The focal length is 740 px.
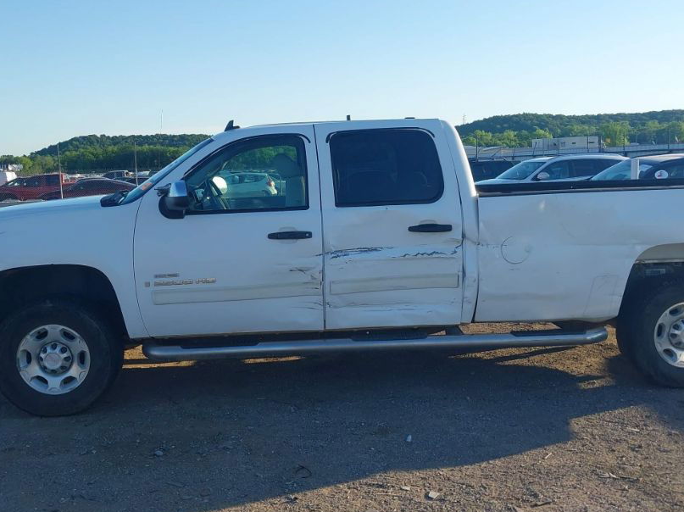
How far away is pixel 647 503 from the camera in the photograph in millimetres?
3956

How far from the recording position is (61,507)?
401cm

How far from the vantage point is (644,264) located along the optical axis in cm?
576

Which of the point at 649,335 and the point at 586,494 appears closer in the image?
the point at 586,494

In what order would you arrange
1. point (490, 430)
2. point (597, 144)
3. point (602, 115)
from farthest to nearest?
point (602, 115) → point (597, 144) → point (490, 430)

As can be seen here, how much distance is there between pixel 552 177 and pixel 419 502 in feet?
48.7

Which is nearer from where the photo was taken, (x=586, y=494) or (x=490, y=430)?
(x=586, y=494)

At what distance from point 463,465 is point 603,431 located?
1119mm

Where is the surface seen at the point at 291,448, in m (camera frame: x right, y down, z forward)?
(-0.32, 1.22, 4.71)

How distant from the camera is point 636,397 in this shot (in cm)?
558

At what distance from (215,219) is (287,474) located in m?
1.87

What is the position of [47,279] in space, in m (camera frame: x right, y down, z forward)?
(-2.21, 0.18, 5.51)

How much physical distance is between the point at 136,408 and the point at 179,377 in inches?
30.3

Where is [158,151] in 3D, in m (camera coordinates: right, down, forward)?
(-5.79, -3.31, 23.12)

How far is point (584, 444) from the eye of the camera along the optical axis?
4717mm

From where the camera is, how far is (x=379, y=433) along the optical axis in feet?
16.2

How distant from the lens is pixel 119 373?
623 cm

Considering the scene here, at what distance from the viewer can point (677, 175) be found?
43.7ft

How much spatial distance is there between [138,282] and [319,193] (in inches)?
56.7

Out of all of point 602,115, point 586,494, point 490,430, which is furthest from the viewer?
point 602,115

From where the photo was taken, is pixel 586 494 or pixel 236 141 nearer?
pixel 586 494

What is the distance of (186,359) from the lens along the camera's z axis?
17.4 ft

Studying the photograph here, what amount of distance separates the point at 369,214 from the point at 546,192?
128cm
